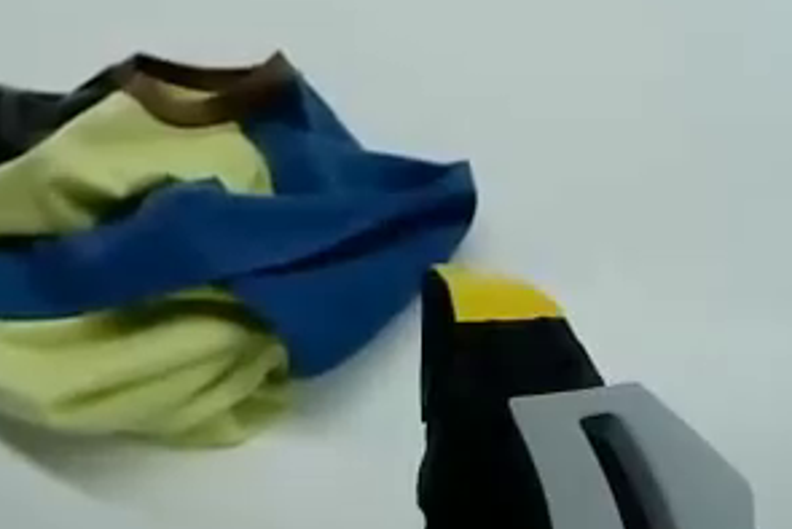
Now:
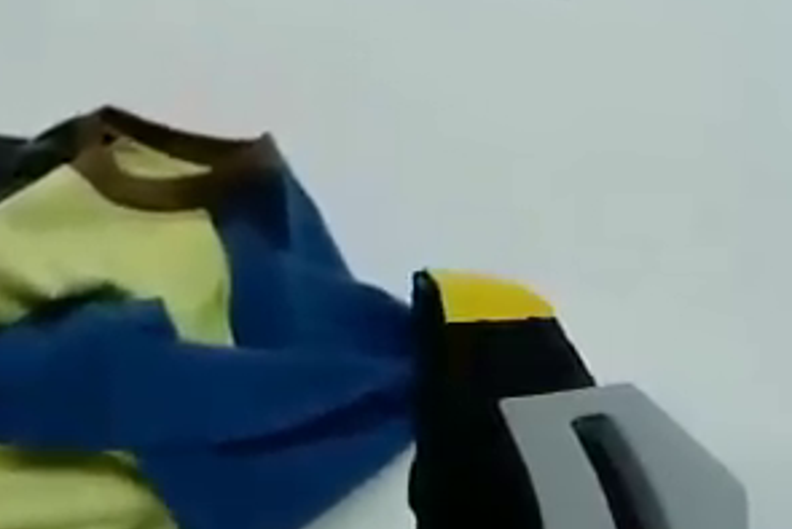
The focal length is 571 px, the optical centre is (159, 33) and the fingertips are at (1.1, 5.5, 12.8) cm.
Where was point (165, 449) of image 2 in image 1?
[245, 275]
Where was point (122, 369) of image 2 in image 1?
[195, 224]
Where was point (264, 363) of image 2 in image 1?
[310, 204]
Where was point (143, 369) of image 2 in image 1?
[213, 220]
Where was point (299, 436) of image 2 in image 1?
[356, 248]
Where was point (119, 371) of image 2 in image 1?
[193, 226]
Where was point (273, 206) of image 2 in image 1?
[292, 104]
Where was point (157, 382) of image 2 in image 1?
[227, 227]
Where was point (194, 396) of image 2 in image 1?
[261, 232]
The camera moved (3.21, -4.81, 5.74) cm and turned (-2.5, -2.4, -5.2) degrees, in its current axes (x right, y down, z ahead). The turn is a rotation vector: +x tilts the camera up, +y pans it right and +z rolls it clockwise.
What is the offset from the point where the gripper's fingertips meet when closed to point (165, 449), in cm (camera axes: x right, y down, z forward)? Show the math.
In image 1: (245, 275)
Lens distortion: too large to triangulate
Depth ≈ 14.7 cm
Right of the camera ≈ 0.2 cm
Down from the camera ≈ 13.3 cm
From the fingertips = (right, down, depth) − fingertips = (0.2, 13.3, 14.7) − (1.1, 5.5, 12.8) = (-0.9, 7.8, 1.9) cm
Between the fingers? no
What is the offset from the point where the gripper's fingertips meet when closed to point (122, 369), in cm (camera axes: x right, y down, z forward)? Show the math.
In image 1: (195, 224)
Lens distortion: too large to triangulate
Depth ≈ 17.6 cm
Right of the camera ≈ -1.3 cm
Down from the camera ≈ 11.9 cm
From the fingertips = (right, down, depth) − fingertips = (-1.3, 11.9, 17.6) − (1.1, 5.5, 12.8) = (-2.4, 6.4, 4.8) cm
Between the fingers? no
